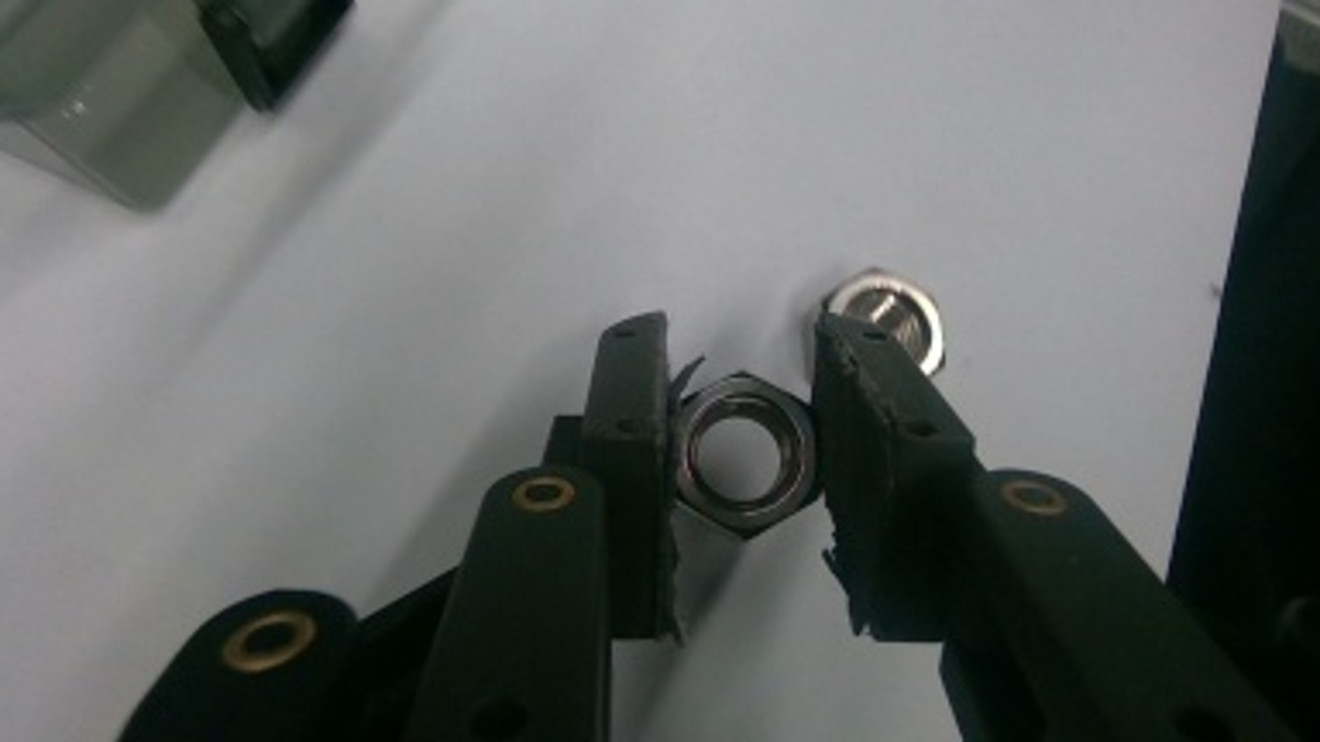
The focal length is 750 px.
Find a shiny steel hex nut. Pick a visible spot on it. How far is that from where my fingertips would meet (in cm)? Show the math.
Where the fingertips would meet: at (741, 379), depth ≈ 11.4 cm
Shiny steel hex nut: at (740, 396), depth ≈ 9.9 cm
Forward = object depth − fingertip depth = 9.9 − 11.4 = -1.5 cm
Right of the fingertips ≈ -0.1 cm
Down from the fingertips ≈ 0.1 cm
Straight-line distance = √(forward² + right² + down²) = √((-1.5)² + (-0.1)² + 0.1²) = 1.5 cm
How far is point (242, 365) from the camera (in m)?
0.120
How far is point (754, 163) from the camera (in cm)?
14.5
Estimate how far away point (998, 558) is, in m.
0.062
